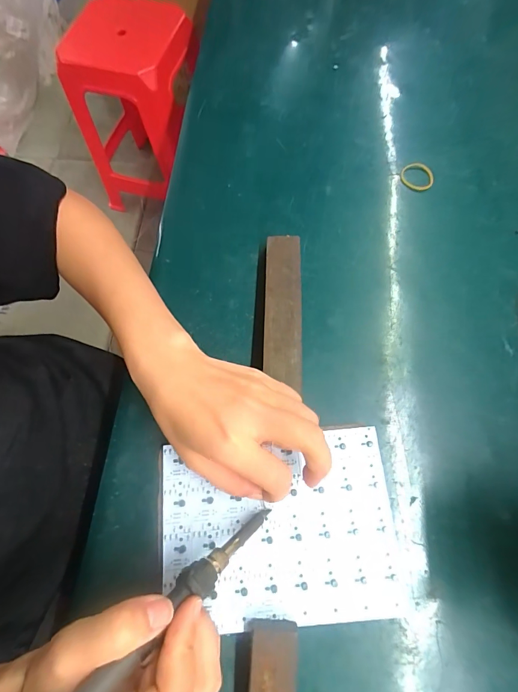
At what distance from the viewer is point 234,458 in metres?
0.209

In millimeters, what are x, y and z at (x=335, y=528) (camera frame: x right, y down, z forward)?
(56, 134, 256)

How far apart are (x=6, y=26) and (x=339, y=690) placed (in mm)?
1786

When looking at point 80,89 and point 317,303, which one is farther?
point 80,89

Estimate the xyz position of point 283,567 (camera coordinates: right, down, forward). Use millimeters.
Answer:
(17, 157, 249)

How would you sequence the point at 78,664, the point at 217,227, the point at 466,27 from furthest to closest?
1. the point at 466,27
2. the point at 217,227
3. the point at 78,664

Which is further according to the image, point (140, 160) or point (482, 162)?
point (140, 160)

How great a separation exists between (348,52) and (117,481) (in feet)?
1.848

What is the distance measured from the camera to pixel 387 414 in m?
0.294

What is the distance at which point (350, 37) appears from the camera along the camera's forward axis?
1.507 feet

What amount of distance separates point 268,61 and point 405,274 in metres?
0.321

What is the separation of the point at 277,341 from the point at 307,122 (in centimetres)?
27.6

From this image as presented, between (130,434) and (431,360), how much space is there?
268mm

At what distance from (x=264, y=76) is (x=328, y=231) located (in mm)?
224

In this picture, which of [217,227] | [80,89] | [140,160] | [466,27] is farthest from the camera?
[140,160]

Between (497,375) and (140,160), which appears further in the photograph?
(140,160)

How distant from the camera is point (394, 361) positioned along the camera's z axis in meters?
0.310

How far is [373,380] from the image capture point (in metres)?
0.304

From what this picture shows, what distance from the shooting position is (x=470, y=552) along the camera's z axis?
0.260 metres

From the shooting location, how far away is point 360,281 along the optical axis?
0.334 meters

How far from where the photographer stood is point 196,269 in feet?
1.128

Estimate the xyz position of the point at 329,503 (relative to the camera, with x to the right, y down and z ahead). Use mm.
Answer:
(52, 118, 262)

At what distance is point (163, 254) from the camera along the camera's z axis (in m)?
0.350
